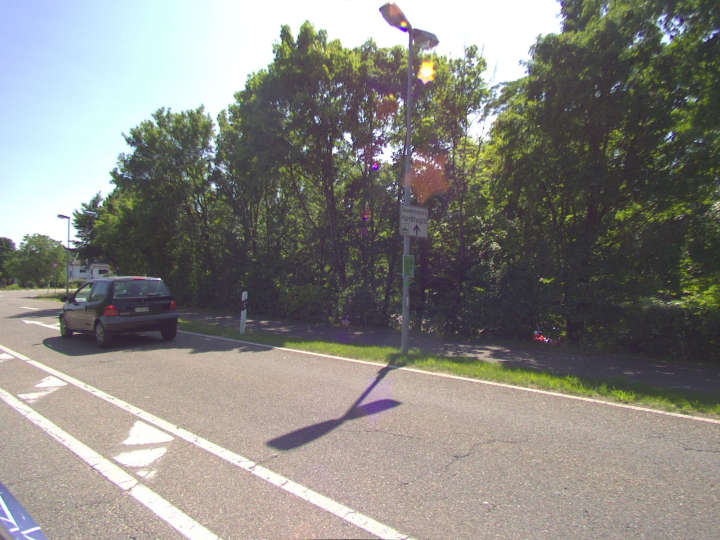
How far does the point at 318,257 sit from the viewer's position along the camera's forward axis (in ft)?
64.8

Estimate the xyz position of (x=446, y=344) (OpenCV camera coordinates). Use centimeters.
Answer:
(222, 187, 1158)

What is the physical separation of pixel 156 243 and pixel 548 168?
23848mm

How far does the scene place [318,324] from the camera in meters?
16.7

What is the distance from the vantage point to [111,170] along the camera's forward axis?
882 inches

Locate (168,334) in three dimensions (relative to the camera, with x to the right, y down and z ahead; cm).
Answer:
(-367, 120, 855)

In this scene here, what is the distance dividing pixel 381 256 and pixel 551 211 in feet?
19.7

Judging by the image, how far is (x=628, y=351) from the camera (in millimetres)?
10594

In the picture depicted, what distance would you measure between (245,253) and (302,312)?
25.3 ft

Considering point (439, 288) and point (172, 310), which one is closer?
point (172, 310)

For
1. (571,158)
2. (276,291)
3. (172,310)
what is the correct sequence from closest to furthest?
(172,310) → (571,158) → (276,291)

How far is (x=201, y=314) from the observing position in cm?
911

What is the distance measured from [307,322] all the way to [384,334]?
4.75 metres

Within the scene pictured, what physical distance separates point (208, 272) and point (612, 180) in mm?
20992

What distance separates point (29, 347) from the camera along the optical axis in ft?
29.8

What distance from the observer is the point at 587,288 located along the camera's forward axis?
10.9 m

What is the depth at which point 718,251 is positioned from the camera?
31.2 ft

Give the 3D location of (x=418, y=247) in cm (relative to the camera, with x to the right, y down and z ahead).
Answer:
(205, -76, 1592)

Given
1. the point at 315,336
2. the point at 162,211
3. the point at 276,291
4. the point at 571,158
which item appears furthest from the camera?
the point at 162,211

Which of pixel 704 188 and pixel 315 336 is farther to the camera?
pixel 315 336

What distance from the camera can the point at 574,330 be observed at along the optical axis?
12.6 m

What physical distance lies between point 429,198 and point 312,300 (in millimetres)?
6184

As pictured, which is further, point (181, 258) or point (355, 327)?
point (181, 258)
